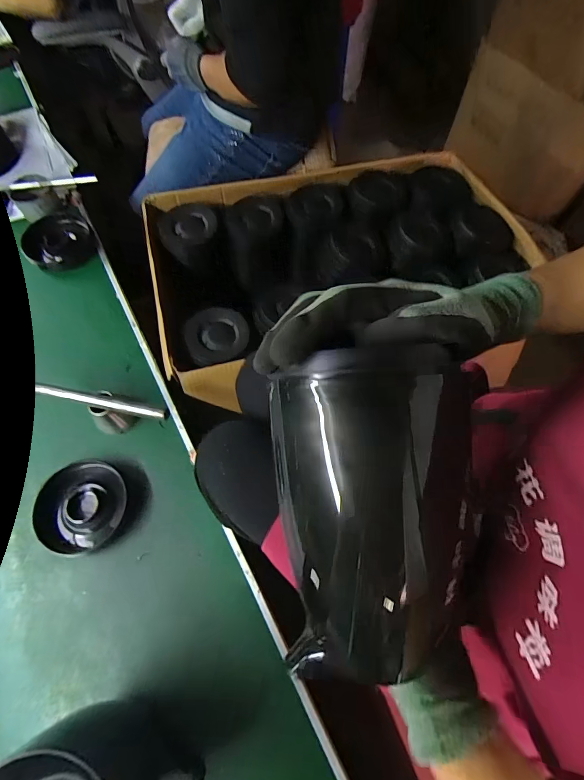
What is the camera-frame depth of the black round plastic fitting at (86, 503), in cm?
50.1
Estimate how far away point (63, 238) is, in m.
0.673
